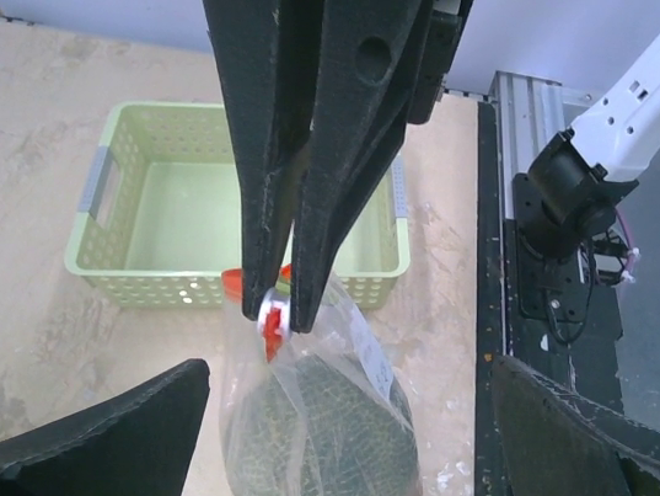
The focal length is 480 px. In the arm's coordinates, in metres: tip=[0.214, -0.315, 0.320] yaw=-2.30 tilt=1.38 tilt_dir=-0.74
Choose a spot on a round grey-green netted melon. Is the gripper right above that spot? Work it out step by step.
Round grey-green netted melon: at (357, 470)
Spot straight below the gripper: (339, 455)
Error right in the picture ≈ 0.010 m
Error up in the picture ≈ -0.006 m
Picture right, in the arm's axes = (cos(yaw), sin(yaw)) = (cos(-2.30), sin(-2.30)) = (-0.666, -0.746)
Picture up, in the arm's axes = (-sin(yaw), cos(yaw)) = (0.746, -0.666)
Move = error right · picture right + error up · picture up = 0.010 · (-0.666, -0.746) + (-0.006) · (0.746, -0.666) = (-0.011, -0.003) m
Target = tip + move = (0.214, -0.315) + (-0.011, -0.003) = (0.203, -0.318) m
Distance to move = √((-0.011)² + (-0.003)²) = 0.011 m
Lined up (within 0.02 m)? 0.011 < 0.02, so yes
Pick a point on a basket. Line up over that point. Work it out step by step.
Basket: at (154, 240)
Spot straight below the gripper: (339, 455)
Error right in the picture ≈ -0.204 m
Error up in the picture ≈ 0.251 m
Picture right, in the arm's axes = (cos(yaw), sin(yaw)) = (cos(-2.30), sin(-2.30)) = (-0.666, -0.746)
Picture up, in the arm's axes = (-sin(yaw), cos(yaw)) = (0.746, -0.666)
Move = error right · picture right + error up · picture up = -0.204 · (-0.666, -0.746) + 0.251 · (0.746, -0.666) = (0.323, -0.015) m
Target = tip + move = (0.214, -0.315) + (0.323, -0.015) = (0.537, -0.330) m
Distance to move = √(0.323² + (-0.015)²) = 0.323 m
Lined up already (within 0.02 m)? 0.323 ≥ 0.02, so no
